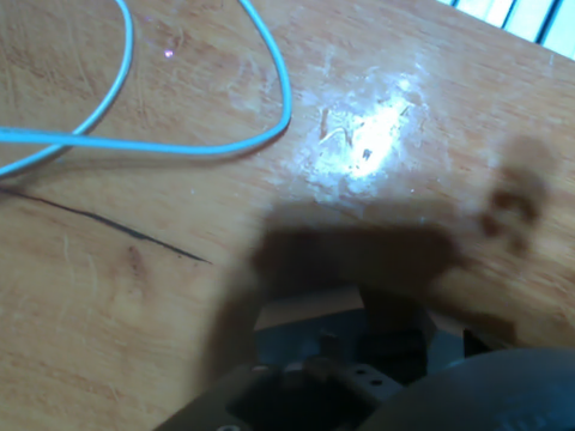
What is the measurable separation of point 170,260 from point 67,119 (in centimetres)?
8.9

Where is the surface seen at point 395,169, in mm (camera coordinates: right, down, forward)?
(55, -23, 273)

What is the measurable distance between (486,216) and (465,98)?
6.0 cm

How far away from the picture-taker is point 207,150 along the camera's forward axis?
0.279 meters

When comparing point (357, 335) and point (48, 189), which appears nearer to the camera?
point (357, 335)

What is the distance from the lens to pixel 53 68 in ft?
0.927

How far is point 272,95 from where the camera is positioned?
0.902ft

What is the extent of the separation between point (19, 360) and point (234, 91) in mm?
181

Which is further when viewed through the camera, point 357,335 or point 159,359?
point 159,359

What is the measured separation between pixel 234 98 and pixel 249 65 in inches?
0.73

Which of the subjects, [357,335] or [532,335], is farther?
[532,335]

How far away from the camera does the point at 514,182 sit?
0.883 feet

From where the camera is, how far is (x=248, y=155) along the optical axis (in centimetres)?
27.8

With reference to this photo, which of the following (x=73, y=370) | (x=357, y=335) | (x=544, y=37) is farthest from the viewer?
(x=73, y=370)

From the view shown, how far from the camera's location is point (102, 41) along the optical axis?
0.280 meters

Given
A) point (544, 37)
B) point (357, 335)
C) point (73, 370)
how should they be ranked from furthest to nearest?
1. point (73, 370)
2. point (544, 37)
3. point (357, 335)

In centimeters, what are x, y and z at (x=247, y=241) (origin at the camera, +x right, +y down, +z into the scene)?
(-2.1, 1.3, 28.1)

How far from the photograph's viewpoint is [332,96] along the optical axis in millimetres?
273

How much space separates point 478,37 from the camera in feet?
0.872

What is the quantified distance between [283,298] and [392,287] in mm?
56

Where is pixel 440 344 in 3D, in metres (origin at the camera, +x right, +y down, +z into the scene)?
(0.065, 0.055, 0.227)

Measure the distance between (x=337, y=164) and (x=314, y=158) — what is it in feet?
0.039

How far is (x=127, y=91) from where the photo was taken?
0.280 metres
